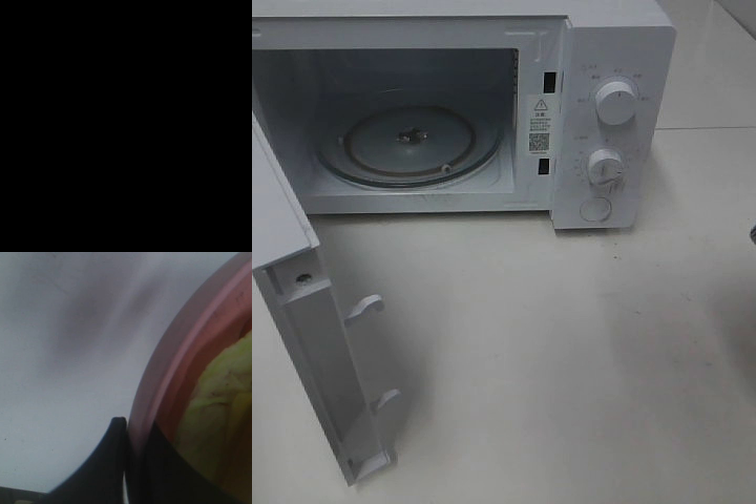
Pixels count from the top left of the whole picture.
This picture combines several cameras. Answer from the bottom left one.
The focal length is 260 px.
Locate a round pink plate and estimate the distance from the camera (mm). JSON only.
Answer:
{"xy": [193, 352], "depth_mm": 109}

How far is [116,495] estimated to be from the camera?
6.5cm

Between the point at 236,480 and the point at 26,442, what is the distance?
0.174 metres

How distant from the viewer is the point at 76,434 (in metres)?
0.246

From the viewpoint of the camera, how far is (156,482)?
0.069m

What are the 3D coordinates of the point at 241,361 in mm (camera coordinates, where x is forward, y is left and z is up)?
(112, -49, 7)

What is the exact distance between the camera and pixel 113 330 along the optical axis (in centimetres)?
23.3

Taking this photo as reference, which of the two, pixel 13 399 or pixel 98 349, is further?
pixel 98 349

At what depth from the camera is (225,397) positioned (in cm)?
11.4

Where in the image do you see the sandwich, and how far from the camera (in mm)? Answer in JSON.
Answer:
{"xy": [225, 410], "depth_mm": 115}

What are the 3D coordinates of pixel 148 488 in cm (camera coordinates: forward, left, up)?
(7.7, -0.7, -3.2)

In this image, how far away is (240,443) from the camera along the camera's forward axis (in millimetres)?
110

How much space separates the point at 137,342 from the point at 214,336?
5.62 inches

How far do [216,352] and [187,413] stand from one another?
0.097 ft

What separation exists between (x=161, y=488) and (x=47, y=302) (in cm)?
17.2

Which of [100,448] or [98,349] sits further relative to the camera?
[98,349]

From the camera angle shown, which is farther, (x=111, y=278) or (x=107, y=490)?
(x=111, y=278)

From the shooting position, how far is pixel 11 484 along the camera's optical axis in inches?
9.06

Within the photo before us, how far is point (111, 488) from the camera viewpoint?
6.7 centimetres
